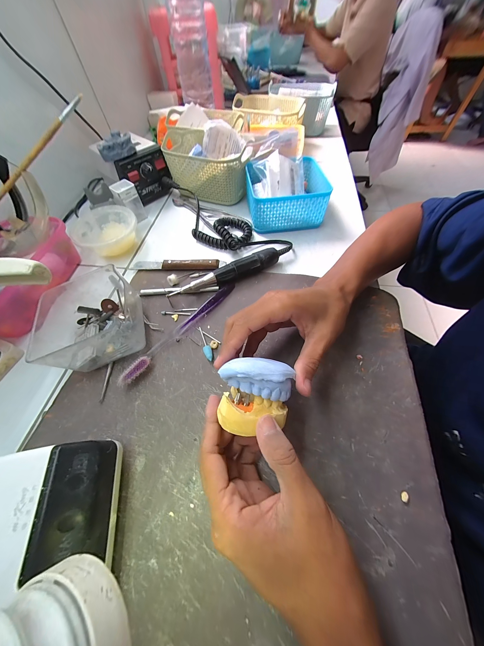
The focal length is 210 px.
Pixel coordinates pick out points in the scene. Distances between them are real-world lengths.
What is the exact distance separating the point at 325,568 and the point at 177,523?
12.8 cm

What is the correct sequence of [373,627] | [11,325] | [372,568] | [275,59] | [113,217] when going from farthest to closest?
[275,59] → [113,217] → [11,325] → [372,568] → [373,627]

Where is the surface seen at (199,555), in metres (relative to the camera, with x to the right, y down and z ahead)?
(-0.035, 0.188, 0.170)

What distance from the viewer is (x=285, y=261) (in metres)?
0.346

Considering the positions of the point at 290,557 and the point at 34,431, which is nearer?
the point at 290,557

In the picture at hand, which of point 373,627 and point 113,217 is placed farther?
point 113,217

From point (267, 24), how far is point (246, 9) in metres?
0.130

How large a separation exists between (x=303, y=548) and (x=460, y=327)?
1.053ft

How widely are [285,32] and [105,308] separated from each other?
1.509 metres

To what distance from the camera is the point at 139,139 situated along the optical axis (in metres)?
0.414

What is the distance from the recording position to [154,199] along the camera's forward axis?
17.27 inches

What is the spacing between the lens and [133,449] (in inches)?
8.33

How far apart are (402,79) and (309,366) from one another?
1751 millimetres

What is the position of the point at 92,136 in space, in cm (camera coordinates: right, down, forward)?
(-32.3, -40.4, 45.7)

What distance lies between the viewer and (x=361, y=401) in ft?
0.741

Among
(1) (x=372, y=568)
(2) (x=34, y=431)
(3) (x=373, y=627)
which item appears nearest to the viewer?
(3) (x=373, y=627)

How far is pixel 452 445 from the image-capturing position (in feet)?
0.736

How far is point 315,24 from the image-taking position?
3.456 feet

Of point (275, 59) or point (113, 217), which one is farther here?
point (275, 59)

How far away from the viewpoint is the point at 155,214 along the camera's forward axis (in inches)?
17.04

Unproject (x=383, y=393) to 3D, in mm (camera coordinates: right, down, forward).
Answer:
(153, 77, 229)

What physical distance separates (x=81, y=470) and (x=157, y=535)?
0.087 meters

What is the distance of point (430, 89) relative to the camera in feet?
5.574
